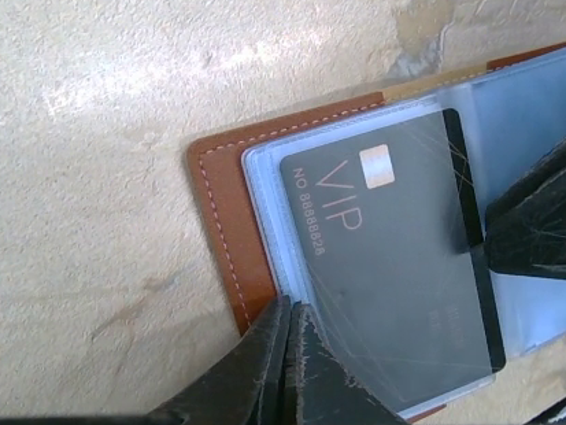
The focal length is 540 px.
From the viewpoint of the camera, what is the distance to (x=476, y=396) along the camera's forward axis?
185mm

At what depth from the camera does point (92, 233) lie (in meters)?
0.13

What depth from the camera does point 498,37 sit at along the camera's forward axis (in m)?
0.17

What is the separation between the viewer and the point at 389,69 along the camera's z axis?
0.525ft

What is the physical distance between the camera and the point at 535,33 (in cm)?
17.9

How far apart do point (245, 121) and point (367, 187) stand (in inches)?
1.51

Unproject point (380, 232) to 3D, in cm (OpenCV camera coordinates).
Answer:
(2.8, 0.6, 15.3)

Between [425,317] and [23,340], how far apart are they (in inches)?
4.30

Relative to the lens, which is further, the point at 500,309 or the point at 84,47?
the point at 500,309

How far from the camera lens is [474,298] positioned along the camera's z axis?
0.536 feet

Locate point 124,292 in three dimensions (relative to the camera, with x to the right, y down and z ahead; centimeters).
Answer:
(-4.0, 2.0, 13.8)

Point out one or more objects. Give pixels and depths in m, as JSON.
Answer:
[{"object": "dark grey VIP card", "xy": [400, 248], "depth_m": 0.155}]

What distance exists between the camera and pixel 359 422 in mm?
71

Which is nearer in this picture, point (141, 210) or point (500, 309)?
point (141, 210)

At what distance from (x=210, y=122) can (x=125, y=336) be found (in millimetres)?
60

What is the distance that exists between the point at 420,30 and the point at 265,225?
78 mm

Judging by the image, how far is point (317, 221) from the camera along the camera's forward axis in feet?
0.49
